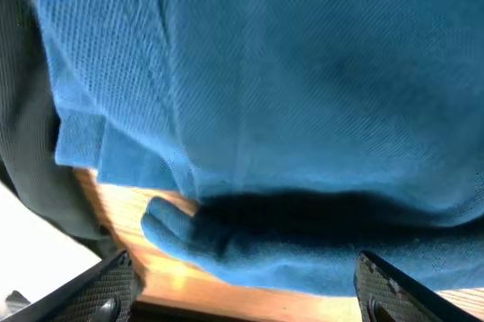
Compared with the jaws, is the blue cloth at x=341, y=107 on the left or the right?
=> Right.
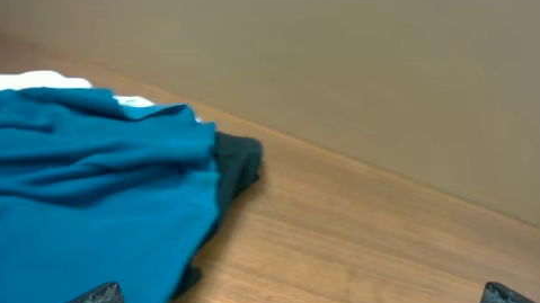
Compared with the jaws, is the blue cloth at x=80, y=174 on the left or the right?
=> Left.
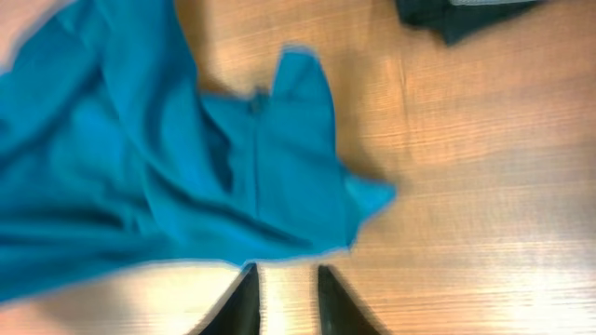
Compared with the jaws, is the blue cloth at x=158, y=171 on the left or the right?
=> Left.
